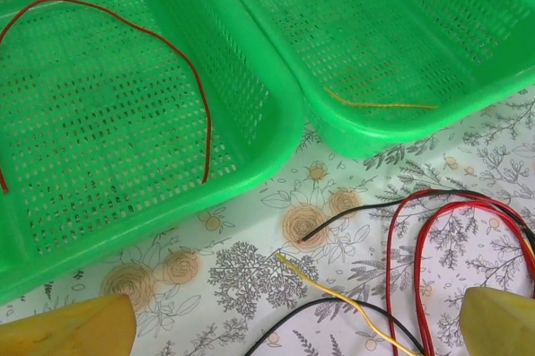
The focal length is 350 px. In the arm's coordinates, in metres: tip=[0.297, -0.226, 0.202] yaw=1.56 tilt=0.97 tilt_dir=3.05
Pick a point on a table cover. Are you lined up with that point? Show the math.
Table cover: pixel (225, 235)
Going straight down, the gripper lands at: (270, 351)
Gap right in the picture ≈ -0.039 m
Gap up in the picture ≈ 0.088 m
Picture right, in the arm's axes = (cos(yaw), sin(yaw)) = (cos(1.56), sin(1.56)) = (0.011, 1.000)
Picture up, in the arm's axes = (-sin(yaw), cos(yaw)) = (-1.000, 0.011)
Move = gap right × picture right + gap up × picture up = -0.039 × (0.011, 1.000) + 0.088 × (-1.000, 0.011) = (-0.088, -0.038) m
Goal = tip + move = (0.297, -0.226) + (-0.088, -0.038) = (0.209, -0.264) m
Distance to move = √((-0.088)² + (-0.038)²) = 0.096 m
Lined up (within 0.02 m)? 0.096 ≥ 0.02, so no
